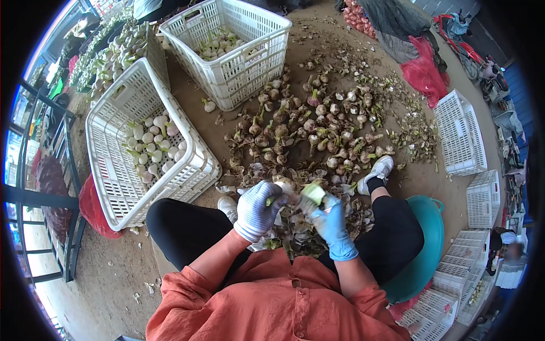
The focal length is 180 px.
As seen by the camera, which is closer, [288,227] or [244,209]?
[244,209]

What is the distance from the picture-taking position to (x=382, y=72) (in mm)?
919

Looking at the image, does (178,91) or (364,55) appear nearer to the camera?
(178,91)

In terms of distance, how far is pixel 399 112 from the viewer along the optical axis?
86.9 centimetres

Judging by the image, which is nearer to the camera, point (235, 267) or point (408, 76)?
point (235, 267)

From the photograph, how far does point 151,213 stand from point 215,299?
235mm

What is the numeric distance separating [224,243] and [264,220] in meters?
0.10

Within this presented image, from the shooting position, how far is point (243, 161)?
793mm

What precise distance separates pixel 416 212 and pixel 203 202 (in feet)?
2.94

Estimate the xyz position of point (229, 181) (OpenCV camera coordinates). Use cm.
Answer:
(-19.5, 2.3, 76.8)

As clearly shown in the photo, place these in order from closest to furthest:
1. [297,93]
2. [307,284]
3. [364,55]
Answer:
1. [307,284]
2. [297,93]
3. [364,55]

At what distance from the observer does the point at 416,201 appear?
1.832 feet

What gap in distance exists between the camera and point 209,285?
11.37 inches

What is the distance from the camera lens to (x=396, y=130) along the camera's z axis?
839mm

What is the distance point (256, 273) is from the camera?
1.247ft

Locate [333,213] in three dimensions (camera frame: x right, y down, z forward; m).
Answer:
(0.116, 0.070, 0.317)

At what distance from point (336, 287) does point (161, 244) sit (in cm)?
43.6

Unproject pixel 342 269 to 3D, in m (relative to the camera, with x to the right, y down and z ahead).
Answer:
(0.152, 0.202, 0.320)

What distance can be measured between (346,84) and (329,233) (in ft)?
3.05

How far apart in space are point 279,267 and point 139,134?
917mm

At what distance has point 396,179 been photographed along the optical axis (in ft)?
2.58

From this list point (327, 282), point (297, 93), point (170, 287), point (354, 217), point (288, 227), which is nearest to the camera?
point (170, 287)

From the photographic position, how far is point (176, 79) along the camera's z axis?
0.85 metres
